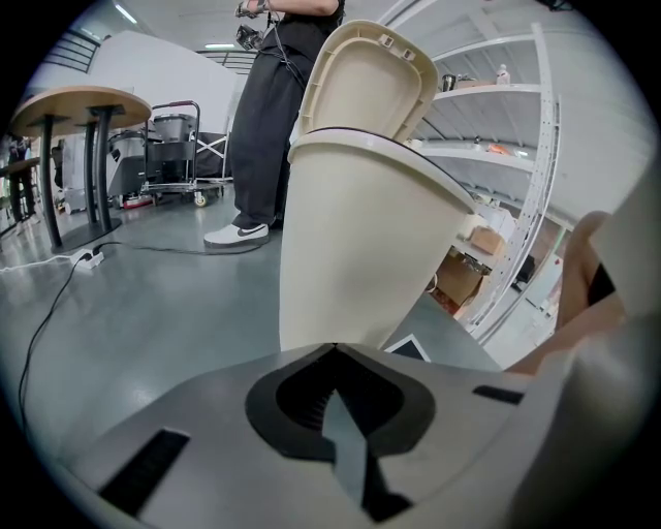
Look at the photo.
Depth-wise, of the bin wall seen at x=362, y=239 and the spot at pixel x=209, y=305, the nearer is the bin wall seen at x=362, y=239.
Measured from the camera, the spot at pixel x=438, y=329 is 497 millimeters away.
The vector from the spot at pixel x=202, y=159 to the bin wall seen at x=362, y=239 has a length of 2435 millimeters.
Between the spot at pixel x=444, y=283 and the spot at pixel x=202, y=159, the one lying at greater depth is the spot at pixel x=202, y=159.
